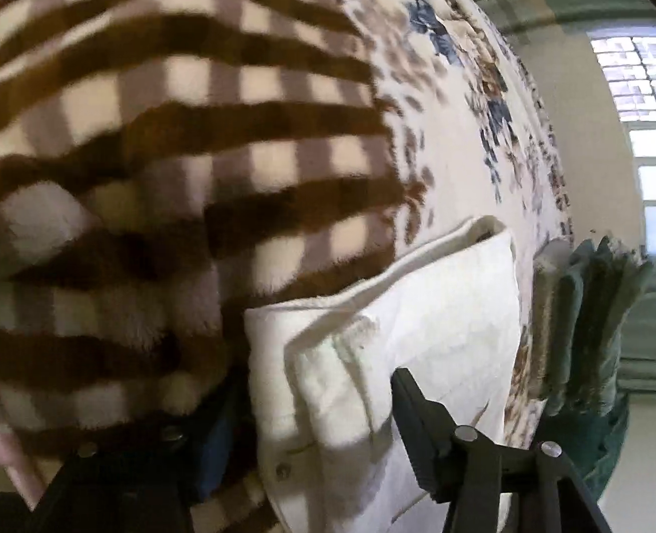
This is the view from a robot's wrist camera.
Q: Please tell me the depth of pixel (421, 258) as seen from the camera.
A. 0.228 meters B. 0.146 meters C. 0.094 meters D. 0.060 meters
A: B
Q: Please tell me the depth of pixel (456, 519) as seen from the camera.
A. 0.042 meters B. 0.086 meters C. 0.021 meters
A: A
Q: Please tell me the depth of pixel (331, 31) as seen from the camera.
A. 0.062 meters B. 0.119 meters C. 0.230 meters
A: B
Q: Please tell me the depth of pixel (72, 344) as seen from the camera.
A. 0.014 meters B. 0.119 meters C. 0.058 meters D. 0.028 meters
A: C
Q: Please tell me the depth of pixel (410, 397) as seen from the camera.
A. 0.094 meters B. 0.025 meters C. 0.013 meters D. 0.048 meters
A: A
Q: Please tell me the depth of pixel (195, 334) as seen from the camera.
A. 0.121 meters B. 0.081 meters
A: B
